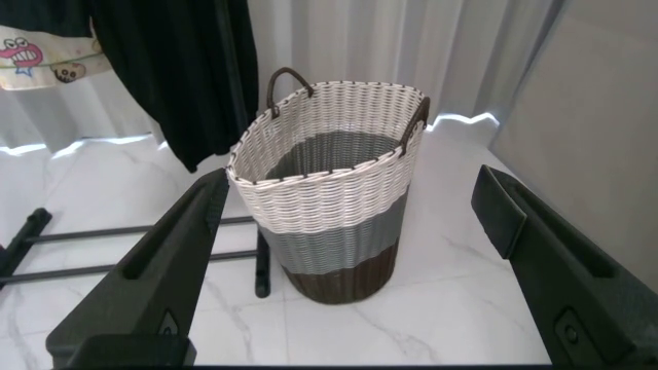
What is the Euclidean distance between the surface at <436, 16> and the surface at <470, 121>?
1) 0.28 m 2) 1.02 m 3) 0.53 m 4) 1.96 m
3)
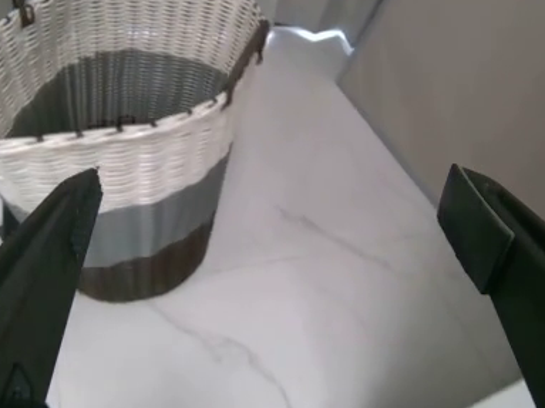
What is the Euclidean distance between the surface at <114, 287> and the surface at <73, 37>?
1) 3.13 m 2) 0.42 m 3) 1.60 m 4) 0.82 m
2)
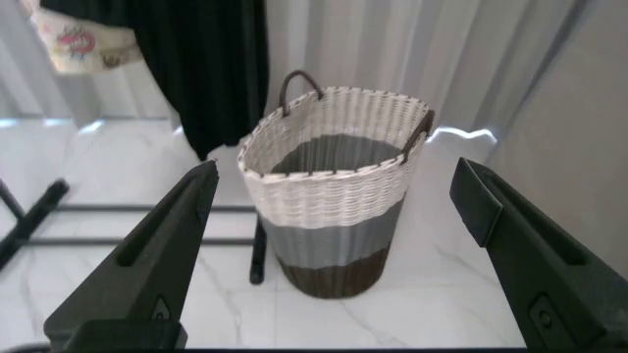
What is the Euclidean distance between the surface at <298, 46> and the surface at <305, 183>?
1) 0.89 m 2) 0.38 m 3) 0.58 m 4) 1.37 m
1)
